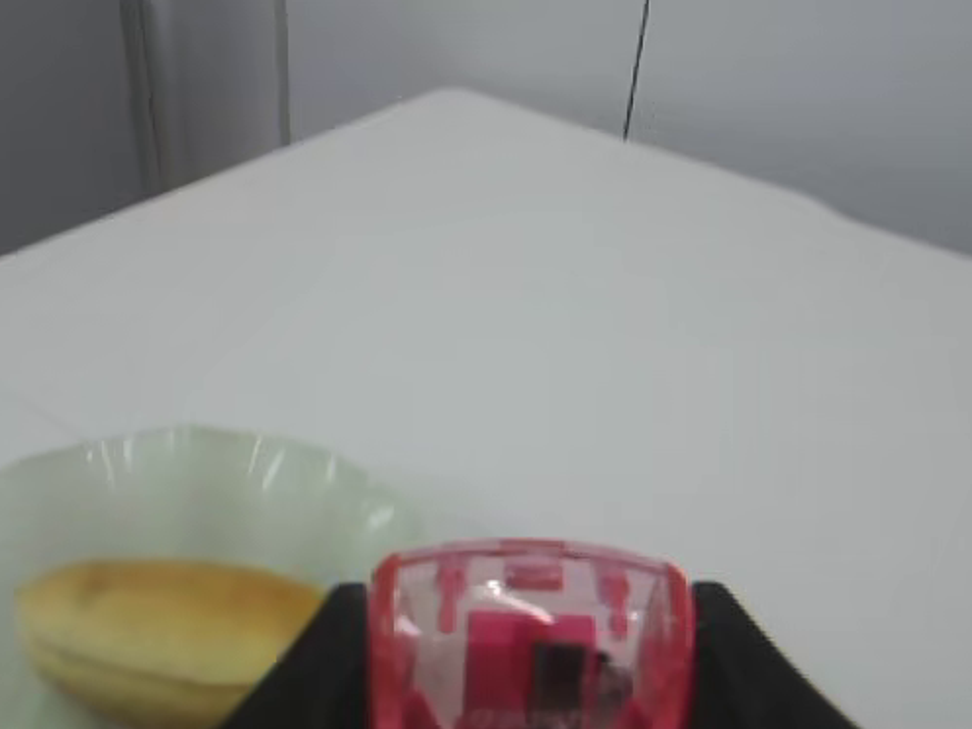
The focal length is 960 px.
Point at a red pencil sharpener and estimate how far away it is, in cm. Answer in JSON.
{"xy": [534, 659], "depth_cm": 10.0}
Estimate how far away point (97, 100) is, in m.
1.270
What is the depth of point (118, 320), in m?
0.602
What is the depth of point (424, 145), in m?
0.887
